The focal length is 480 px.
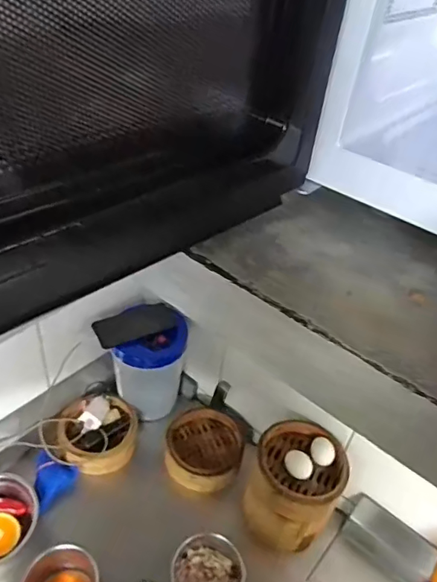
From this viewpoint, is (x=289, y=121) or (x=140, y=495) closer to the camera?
(x=289, y=121)

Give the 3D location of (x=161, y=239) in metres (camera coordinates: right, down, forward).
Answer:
(-0.032, -0.029, 0.264)

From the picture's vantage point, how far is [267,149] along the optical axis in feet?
0.97

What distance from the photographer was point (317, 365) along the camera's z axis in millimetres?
262

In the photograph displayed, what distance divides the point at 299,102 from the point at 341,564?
1068 millimetres

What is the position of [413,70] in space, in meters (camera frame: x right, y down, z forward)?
(0.167, -0.189, 0.411)

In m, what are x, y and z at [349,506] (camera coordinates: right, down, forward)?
(0.262, 0.431, 0.958)

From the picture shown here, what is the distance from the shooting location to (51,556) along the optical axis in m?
0.82

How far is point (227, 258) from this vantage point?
1.002 ft

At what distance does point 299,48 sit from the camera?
27.5cm

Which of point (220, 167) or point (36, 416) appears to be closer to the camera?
point (220, 167)

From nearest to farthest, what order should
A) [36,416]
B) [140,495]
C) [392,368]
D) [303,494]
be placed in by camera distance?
[392,368] < [303,494] < [36,416] < [140,495]

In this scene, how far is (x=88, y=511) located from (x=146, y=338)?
415 mm

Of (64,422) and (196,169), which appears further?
(64,422)

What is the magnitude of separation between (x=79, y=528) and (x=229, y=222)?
0.98m

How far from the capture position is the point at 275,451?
899 mm

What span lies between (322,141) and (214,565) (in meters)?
0.79

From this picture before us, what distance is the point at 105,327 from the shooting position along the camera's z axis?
1.00m

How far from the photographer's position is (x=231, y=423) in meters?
1.08

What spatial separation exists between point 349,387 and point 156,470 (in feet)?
3.18

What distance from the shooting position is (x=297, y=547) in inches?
35.94

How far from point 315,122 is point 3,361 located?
36.21 inches

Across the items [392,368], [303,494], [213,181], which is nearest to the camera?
[392,368]
